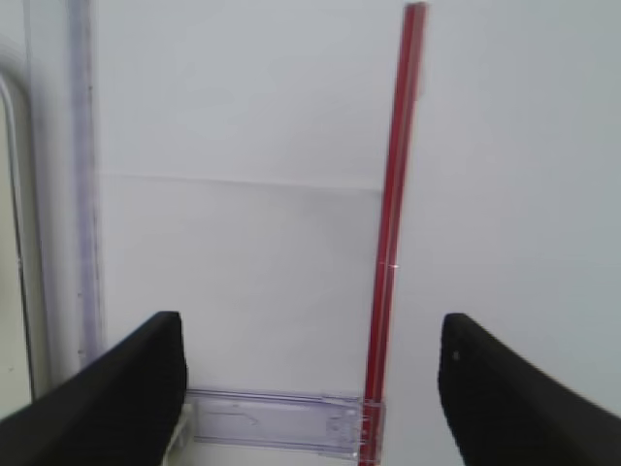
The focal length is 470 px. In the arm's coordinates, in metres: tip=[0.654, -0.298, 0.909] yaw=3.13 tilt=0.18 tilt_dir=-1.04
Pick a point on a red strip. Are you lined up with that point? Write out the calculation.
Red strip: pixel (410, 53)
Going straight down, the gripper lands at: (334, 222)
Error right in the picture ≈ 0.035 m
Error up in the picture ≈ 0.085 m
Picture right, in the arm's axes = (cos(yaw), sin(yaw)) = (cos(3.13), sin(3.13)) = (-1.000, 0.012)
Picture up, in the arm's axes = (-sin(yaw), cos(yaw)) = (-0.012, -1.000)
Move = error right * picture right + error up * picture up = 0.035 * (-1.000, 0.012) + 0.085 * (-0.012, -1.000) = (-0.036, -0.085) m
Goal = tip + move = (0.654, -0.298) + (-0.036, -0.085) = (0.618, -0.383) m
Distance to move = sqrt((-0.036)^2 + (-0.085)^2) = 0.092 m
Lined up (within 0.02 m)? 0.092 >= 0.02, so no
